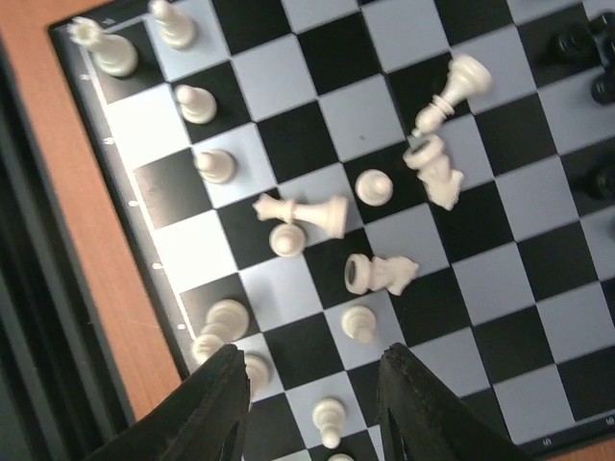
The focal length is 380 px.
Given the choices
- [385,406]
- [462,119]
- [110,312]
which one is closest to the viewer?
[385,406]

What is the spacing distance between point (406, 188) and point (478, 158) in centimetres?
3.6

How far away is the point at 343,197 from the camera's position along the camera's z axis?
164mm

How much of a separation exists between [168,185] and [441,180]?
0.126m

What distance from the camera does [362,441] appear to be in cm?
18.4

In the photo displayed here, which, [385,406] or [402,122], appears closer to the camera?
[385,406]

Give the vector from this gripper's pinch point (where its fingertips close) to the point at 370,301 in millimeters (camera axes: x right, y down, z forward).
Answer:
(29, 0, 84)

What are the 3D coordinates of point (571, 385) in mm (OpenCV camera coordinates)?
(128, 76, 181)

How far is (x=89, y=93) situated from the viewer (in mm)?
176

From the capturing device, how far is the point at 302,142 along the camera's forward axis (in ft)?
0.575

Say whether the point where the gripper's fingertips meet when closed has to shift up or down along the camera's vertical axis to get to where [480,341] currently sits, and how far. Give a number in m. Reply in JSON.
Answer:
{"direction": "down", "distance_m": 0.020}

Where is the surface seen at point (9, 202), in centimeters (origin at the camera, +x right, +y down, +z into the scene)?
(-17.2, -1.6, 21.4)

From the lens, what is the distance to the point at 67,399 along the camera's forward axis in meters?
0.216

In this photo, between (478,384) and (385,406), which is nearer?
(385,406)

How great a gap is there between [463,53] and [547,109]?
4.7 cm

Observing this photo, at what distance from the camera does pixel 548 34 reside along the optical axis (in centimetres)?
17.0

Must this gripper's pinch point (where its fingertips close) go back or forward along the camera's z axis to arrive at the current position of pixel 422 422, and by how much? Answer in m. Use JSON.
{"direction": "back", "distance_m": 0.036}

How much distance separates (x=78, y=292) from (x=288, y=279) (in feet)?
0.447

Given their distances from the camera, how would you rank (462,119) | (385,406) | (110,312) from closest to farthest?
(385,406)
(462,119)
(110,312)

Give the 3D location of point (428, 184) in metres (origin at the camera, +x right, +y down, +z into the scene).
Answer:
(0.054, -0.020, 0.169)

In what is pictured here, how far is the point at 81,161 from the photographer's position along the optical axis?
0.638ft

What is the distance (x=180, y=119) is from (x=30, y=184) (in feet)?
0.370

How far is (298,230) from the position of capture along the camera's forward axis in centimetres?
17.2

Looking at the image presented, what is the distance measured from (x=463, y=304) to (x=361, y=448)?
0.087 meters

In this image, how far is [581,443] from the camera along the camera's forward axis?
18.3 cm

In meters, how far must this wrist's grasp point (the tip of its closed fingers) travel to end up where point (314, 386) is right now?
0.097
